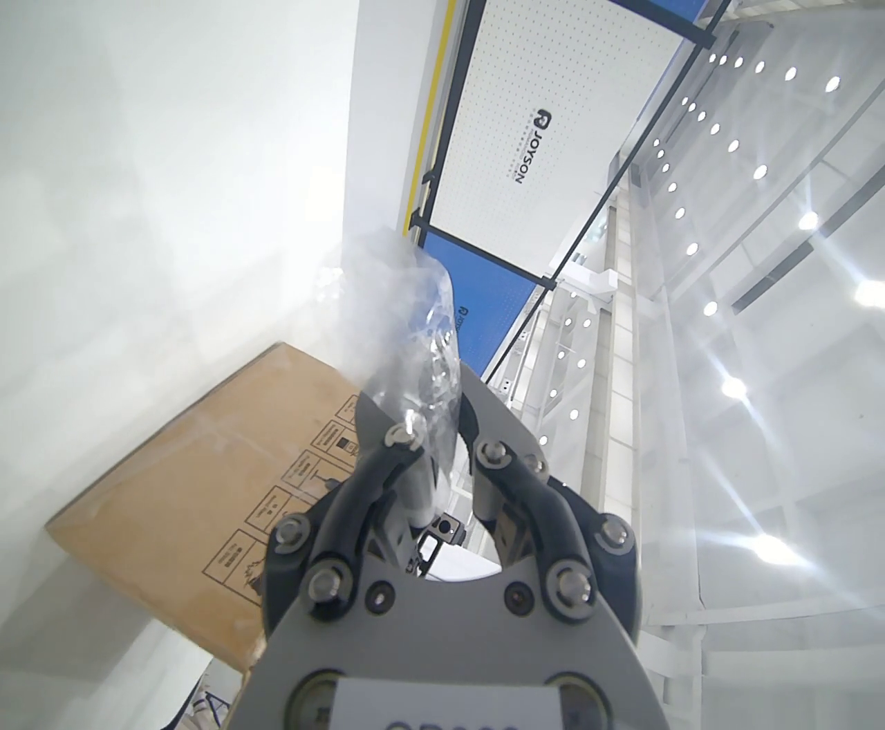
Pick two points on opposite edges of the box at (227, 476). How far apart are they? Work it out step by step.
True span ~ 23.0 cm
Edge pixels: (142, 605), (308, 356)
Span in the image = sqrt((308 - 142)**2 + (605 - 356)**2) = 299 px
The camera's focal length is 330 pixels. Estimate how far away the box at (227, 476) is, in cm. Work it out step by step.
Depth = focal length * true span / span in the image = 330 * 23.0 / 299 = 25.4 cm
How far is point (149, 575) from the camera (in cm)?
19.7
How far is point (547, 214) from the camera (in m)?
2.172
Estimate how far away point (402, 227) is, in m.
2.400
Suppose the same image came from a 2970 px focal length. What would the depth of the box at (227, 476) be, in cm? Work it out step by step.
Depth = focal length * true span / span in the image = 2970 * 23.0 / 299 = 228.5 cm
